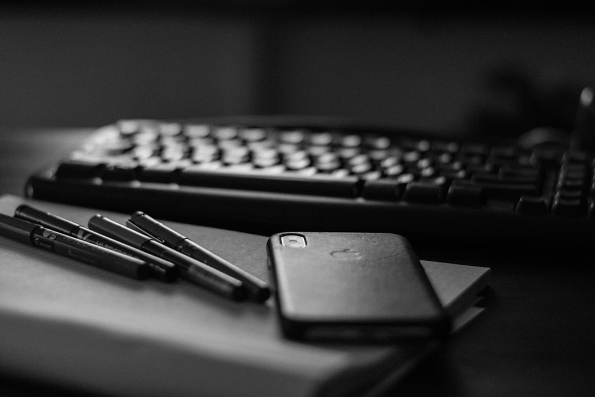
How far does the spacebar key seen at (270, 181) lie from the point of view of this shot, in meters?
That's 0.666 meters.
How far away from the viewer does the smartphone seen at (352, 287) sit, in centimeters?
It's 47.6 centimeters away.
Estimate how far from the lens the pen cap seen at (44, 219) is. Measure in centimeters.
58.1 centimeters, roughly.
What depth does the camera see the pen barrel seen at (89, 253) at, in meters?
Roughly 0.530 meters from the viewpoint.
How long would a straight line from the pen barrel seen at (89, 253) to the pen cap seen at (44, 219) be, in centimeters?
It comes to 6.4 centimeters.
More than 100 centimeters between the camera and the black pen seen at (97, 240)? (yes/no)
No
